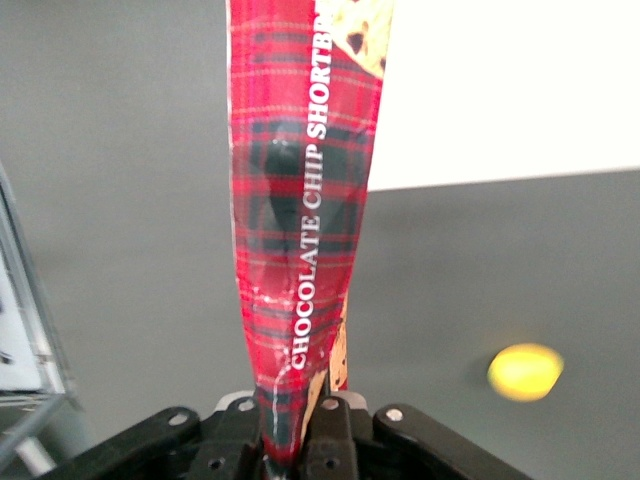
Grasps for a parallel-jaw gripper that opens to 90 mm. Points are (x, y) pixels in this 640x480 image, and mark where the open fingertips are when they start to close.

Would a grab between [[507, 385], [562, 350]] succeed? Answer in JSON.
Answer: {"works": false, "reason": "finger_hits_object"}

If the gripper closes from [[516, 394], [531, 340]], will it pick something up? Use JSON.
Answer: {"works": true}

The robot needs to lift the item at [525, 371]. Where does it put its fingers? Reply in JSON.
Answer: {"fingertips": [[503, 396], [522, 339]]}

